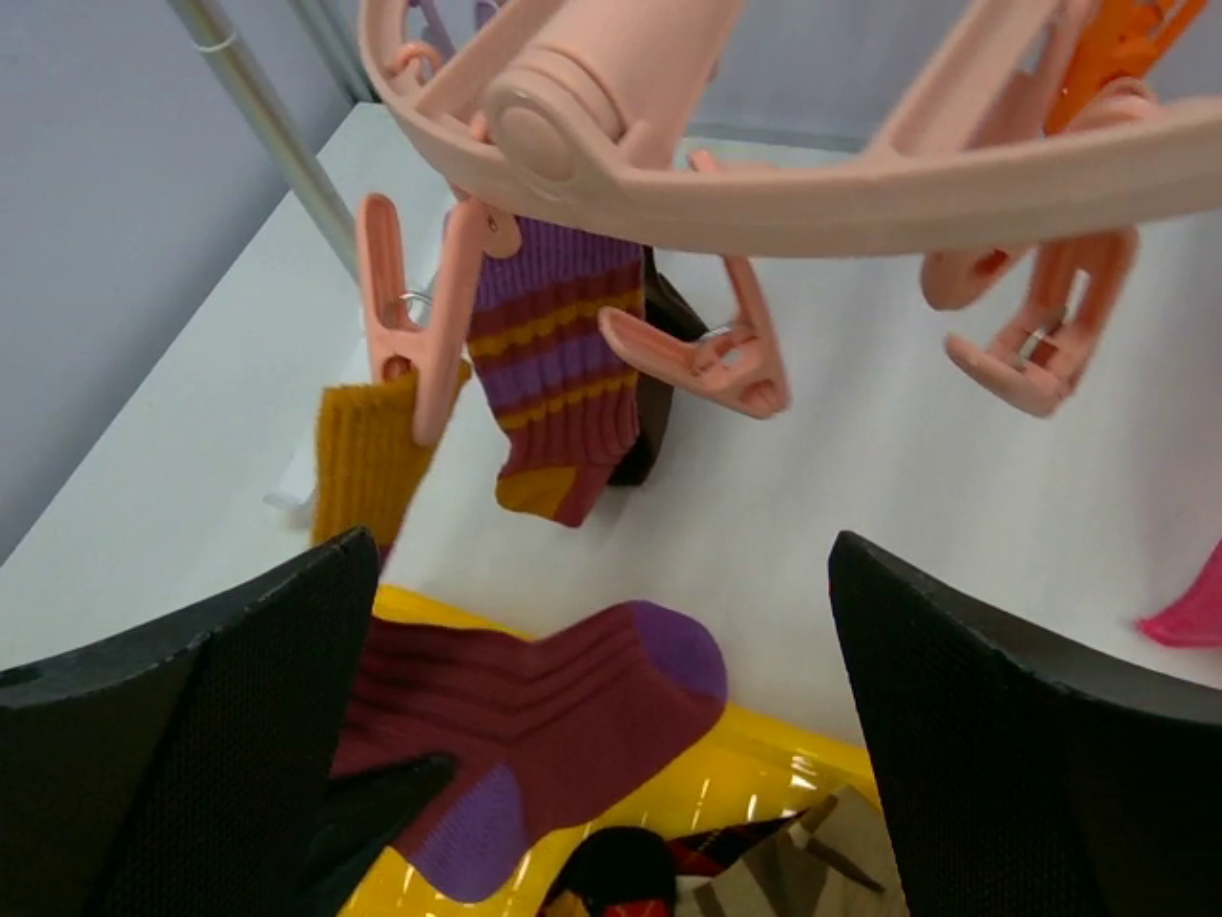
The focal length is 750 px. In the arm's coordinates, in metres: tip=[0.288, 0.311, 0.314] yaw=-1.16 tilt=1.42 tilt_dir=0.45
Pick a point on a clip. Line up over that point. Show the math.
Clip: pixel (732, 367)
Going straight down, the gripper lands at: (743, 769)
Offset right in the image ≈ 0.028 m
Offset up in the image ≈ 0.048 m
Image right, in the arm's axes = (cos(yaw), sin(yaw)) = (cos(-1.16), sin(-1.16)) = (0.399, -0.917)
Image up, in the arm's axes = (-sin(yaw), cos(yaw)) = (0.917, 0.399)
Move = offset right · image right + offset up · image up = 0.028 · (0.399, -0.917) + 0.048 · (0.917, 0.399) = (0.055, -0.007) m
Target = tip + move = (0.288, 0.311) + (0.055, -0.007) = (0.343, 0.304) m
Distance to move = √(0.055² + (-0.007)²) = 0.055 m
Already lined up (within 0.02 m)? 0.055 ≥ 0.02, so no
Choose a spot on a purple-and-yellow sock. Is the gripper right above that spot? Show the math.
Purple-and-yellow sock: pixel (558, 386)
Going straight down, the gripper lands at: (743, 769)
Offset right in the image ≈ -0.056 m
Offset up in the image ≈ 0.141 m
Image right, in the arm's axes = (cos(yaw), sin(yaw)) = (cos(-1.16), sin(-1.16)) = (0.399, -0.917)
Image up, in the arm's axes = (-sin(yaw), cos(yaw)) = (0.917, 0.399)
Move = offset right · image right + offset up · image up = -0.056 · (0.399, -0.917) + 0.141 · (0.917, 0.399) = (0.107, 0.108) m
Target = tip + move = (0.288, 0.311) + (0.107, 0.108) = (0.395, 0.419) m
Distance to move = √(0.107² + 0.108²) = 0.152 m
Lined up (within 0.02 m)? 0.152 ≥ 0.02, so no
